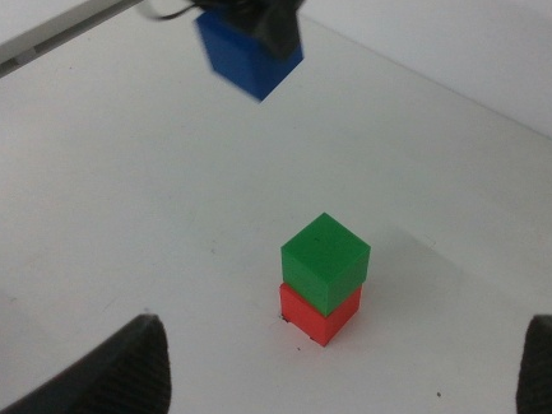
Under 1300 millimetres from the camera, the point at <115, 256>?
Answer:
Yes
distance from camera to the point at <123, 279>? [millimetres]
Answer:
Somewhere near 545 millimetres.
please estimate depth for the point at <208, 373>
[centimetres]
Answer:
Around 48.7 centimetres.
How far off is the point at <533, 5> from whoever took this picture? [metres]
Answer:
I'd say 0.556 metres.
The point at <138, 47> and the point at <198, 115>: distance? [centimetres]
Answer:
14.8 centimetres or so.
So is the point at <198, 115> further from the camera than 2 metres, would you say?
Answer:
No
